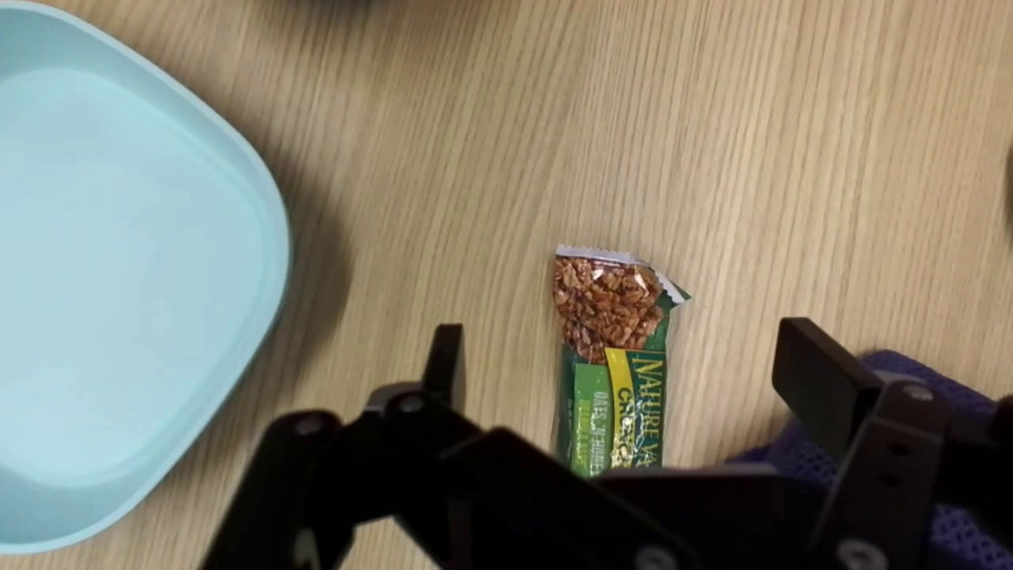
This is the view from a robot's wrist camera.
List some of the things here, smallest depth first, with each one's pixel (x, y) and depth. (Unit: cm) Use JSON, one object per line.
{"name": "green granola bar", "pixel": [614, 308], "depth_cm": 22.9}
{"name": "light blue bowl", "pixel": [145, 245], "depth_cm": 24.5}

